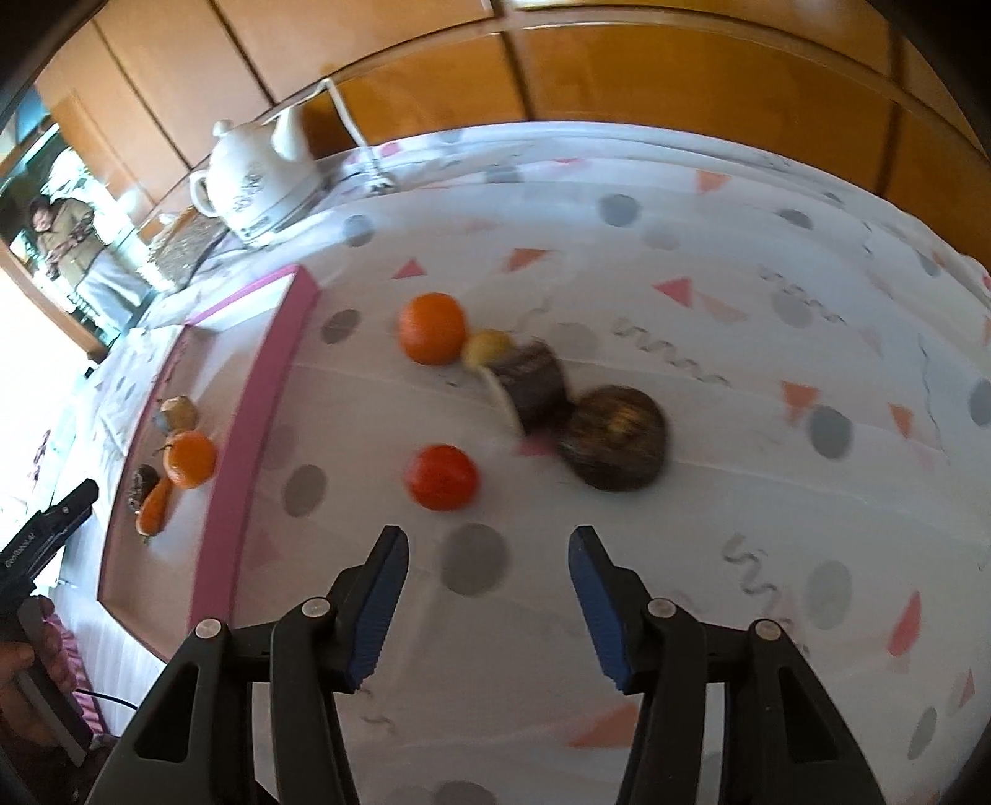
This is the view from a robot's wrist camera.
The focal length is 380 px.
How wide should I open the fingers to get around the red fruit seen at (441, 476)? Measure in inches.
Looks like 1.2 in.

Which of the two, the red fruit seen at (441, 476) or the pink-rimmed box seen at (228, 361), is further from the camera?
the pink-rimmed box

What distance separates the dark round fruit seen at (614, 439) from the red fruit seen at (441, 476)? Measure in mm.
About 70 mm apart.

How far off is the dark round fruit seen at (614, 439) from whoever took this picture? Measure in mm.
Looks like 140 mm.

